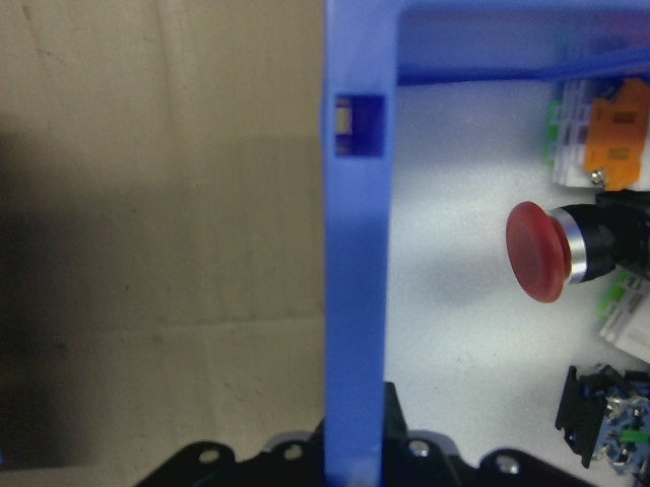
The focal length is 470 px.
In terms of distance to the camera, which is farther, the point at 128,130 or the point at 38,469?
the point at 38,469

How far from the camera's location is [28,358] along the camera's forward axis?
31.8cm

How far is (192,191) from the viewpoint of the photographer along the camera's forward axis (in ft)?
0.956

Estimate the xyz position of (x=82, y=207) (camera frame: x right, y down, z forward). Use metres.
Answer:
(-0.152, -0.022, 0.290)

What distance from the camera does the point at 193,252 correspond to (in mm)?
304

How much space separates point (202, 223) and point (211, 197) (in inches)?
0.73

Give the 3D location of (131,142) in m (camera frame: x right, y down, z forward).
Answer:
(-0.118, -0.060, 0.281)

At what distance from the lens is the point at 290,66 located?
271mm

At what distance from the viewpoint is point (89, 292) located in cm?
30.8

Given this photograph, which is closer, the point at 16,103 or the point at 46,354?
the point at 16,103

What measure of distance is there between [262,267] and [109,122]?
0.416 ft

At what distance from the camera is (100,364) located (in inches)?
12.81

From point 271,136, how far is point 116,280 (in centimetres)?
13.9

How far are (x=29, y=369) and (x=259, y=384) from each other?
0.157 m

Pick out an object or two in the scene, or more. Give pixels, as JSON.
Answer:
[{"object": "red push-button", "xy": [537, 251]}]

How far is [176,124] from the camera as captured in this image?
279mm

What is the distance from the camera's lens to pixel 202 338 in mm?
325
